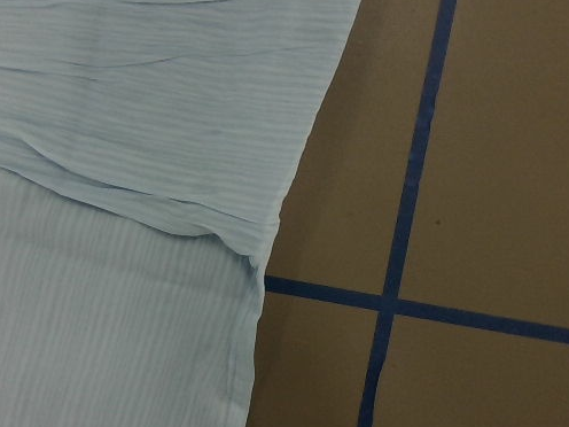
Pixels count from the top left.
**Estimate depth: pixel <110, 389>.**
33.6 centimeters

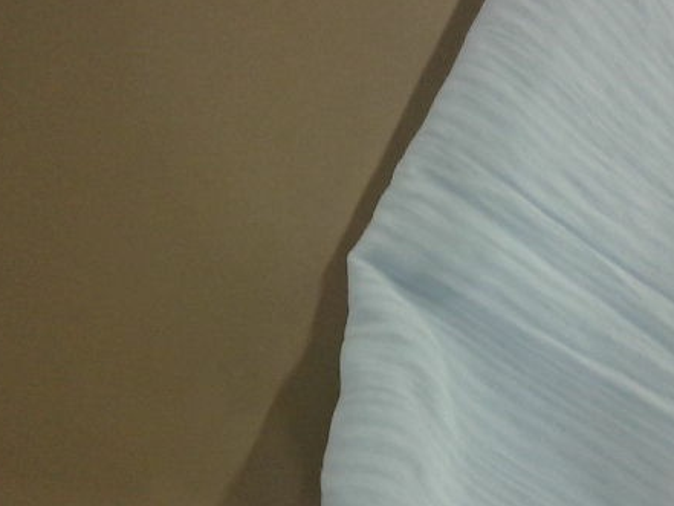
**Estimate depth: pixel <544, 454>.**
19.5 centimeters

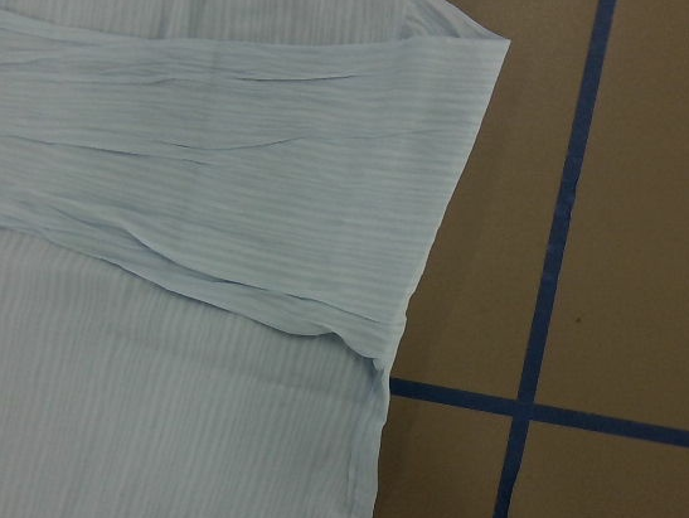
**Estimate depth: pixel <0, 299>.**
33.5 centimeters

